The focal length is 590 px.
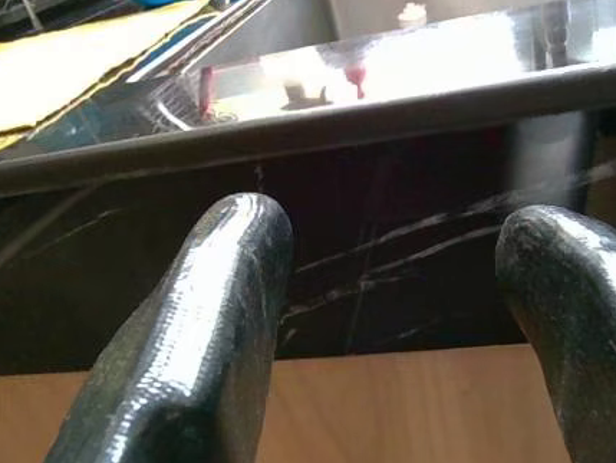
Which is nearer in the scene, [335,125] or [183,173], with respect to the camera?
[335,125]

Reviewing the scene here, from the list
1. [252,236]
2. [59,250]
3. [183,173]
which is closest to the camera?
[252,236]

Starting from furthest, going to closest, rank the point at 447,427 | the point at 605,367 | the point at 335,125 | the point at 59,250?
the point at 447,427 > the point at 59,250 > the point at 335,125 > the point at 605,367

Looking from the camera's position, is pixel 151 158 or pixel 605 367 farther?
pixel 151 158

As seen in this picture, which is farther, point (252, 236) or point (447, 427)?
point (447, 427)

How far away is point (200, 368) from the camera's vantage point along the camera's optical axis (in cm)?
6.1

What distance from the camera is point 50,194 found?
0.734 feet

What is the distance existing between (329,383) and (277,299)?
19.9 centimetres

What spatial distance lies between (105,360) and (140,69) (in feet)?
0.895

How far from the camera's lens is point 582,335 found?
2.81 inches

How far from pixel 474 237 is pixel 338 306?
0.060 meters

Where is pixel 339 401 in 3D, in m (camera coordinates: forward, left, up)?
(0.294, -0.016, -0.085)

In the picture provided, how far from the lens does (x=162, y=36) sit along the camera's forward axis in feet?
1.217

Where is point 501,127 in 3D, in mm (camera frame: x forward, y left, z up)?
(167, -59, 31)

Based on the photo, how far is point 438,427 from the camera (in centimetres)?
29.0

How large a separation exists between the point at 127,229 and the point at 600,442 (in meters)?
0.189

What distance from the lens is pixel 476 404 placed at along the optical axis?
275mm

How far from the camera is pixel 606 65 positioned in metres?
0.154

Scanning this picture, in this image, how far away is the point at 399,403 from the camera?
285 mm

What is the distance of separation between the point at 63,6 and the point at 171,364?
698mm

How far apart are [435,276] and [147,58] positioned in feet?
0.722

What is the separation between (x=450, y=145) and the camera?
174mm

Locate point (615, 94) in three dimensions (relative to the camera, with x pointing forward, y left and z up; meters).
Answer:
(0.154, -0.088, 0.039)
